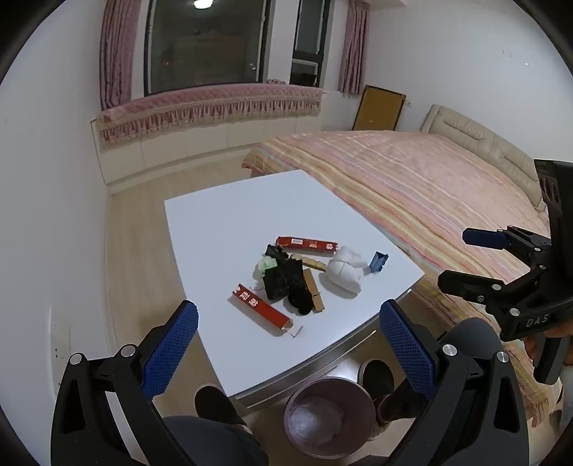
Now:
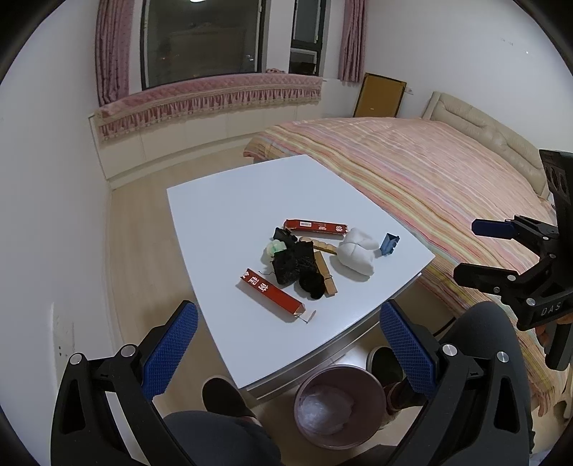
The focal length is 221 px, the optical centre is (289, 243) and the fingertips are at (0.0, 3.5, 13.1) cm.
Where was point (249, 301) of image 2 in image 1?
[240, 315]
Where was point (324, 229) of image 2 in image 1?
[315, 247]
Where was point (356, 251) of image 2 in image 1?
[345, 270]
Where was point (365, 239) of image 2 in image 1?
[354, 258]
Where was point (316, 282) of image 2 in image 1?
[304, 298]
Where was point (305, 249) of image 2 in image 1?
[295, 267]
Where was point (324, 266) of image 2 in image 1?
[313, 283]
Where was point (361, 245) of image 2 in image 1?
[350, 263]
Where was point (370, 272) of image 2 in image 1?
[357, 290]
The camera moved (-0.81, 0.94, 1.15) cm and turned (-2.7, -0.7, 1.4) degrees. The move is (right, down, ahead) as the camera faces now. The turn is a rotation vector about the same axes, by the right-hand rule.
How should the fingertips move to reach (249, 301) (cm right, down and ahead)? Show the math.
Same point in image 1: (240, 315)
Lens distortion: small
With the camera's turn undone = (240, 315) rotated by (2.7, 0.7, -1.4) degrees = (245, 305)
Shift in x = 245 - 249 = -4 px, too small to triangulate
Depth by eye ≈ 24.4 cm
Right of the camera ≈ -4.5 cm
Down from the camera ≈ 6.7 cm
Offset = (right, down, depth) - fingertips = (-4.5, 6.7, 24.4) - (0.0, 3.5, 13.1) = (-4.5, 3.2, 11.3) cm
Would the fingertips close on that exact spot? no
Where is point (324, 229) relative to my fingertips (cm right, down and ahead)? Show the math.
Same point in image 1: (315, 247)
Lens distortion: small
With the camera's turn undone = (315, 247) rotated by (2.7, 0.7, -1.4) degrees = (318, 236)
Shift in y = 236 - 229 = 7 px, too small to triangulate
Depth by eye ≈ 31.7 cm
Right of the camera = (x - centre x) · depth / focal length = (324 - 289) · 31.7 / 221 = 5.0 cm
Down from the camera = (y - centre y) · depth / focal length = (229 - 243) · 31.7 / 221 = -2.0 cm
Offset = (right, down, depth) - fingertips = (5.0, -2.0, 31.7) - (0.0, 3.5, 13.1) = (5.0, -5.5, 18.6) cm
Would the fingertips close on that exact spot? no
